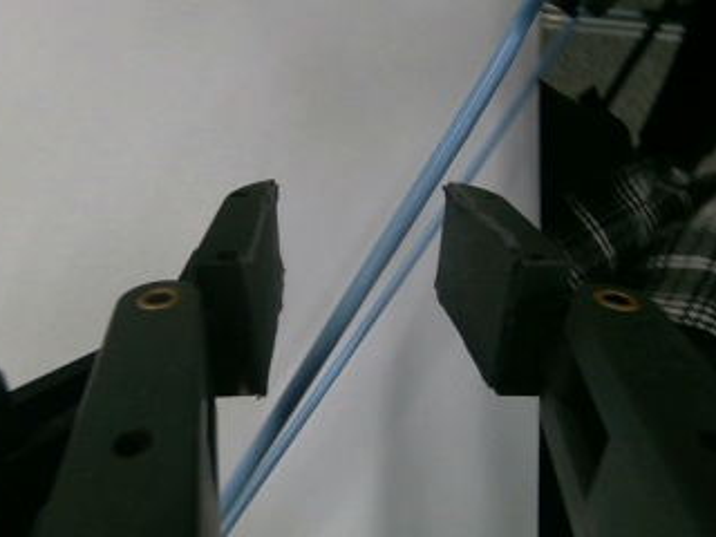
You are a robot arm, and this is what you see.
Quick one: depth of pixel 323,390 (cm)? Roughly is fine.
About 21 centimeters
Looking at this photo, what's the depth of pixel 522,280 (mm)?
About 87 millimeters
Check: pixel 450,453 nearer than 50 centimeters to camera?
Yes
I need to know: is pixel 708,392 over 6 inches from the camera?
No
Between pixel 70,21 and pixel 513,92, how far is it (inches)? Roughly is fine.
About 11 inches
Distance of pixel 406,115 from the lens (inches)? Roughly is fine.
About 11 inches
